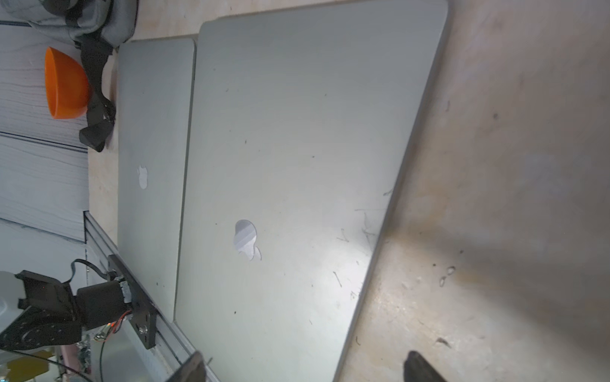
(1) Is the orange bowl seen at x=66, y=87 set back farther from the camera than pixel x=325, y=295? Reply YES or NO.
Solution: YES
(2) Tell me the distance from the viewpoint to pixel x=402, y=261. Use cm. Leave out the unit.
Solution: 13.5
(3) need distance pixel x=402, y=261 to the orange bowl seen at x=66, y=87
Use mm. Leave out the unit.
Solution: 571
